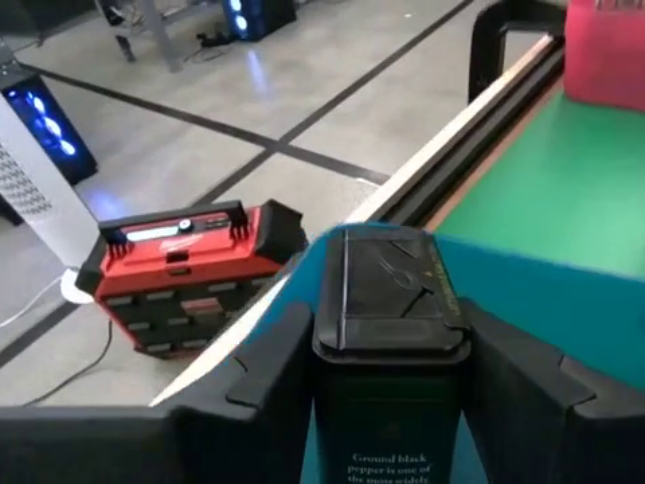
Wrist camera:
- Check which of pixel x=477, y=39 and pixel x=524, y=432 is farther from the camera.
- pixel x=477, y=39
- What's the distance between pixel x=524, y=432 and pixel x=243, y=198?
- 173 cm
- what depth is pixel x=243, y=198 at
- 175 cm
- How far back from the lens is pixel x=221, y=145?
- 210 cm
